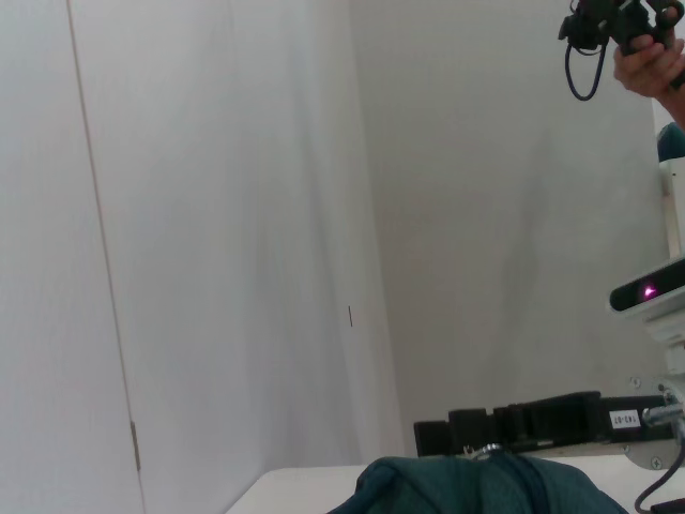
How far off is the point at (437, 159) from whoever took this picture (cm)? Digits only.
167.6
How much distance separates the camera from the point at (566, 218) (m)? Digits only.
1.651
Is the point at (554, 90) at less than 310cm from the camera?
yes
